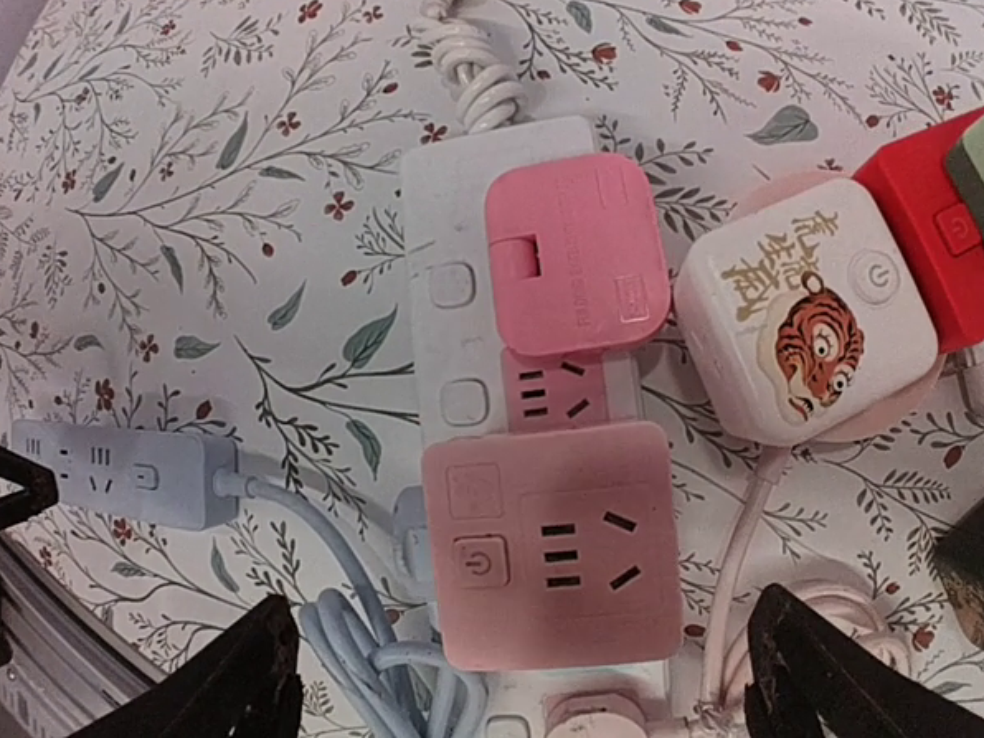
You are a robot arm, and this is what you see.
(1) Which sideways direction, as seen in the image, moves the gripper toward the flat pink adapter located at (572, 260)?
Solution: right
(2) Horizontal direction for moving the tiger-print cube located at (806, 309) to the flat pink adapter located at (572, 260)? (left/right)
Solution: left
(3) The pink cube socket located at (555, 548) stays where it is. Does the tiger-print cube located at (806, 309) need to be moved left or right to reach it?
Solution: left
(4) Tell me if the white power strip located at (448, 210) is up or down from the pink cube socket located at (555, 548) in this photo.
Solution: up
